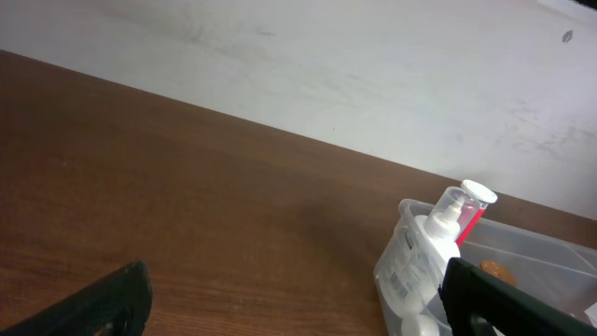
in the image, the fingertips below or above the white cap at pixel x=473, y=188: below
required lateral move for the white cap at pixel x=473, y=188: right
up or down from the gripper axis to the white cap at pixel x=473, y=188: down
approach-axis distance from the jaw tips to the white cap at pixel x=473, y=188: 19 cm
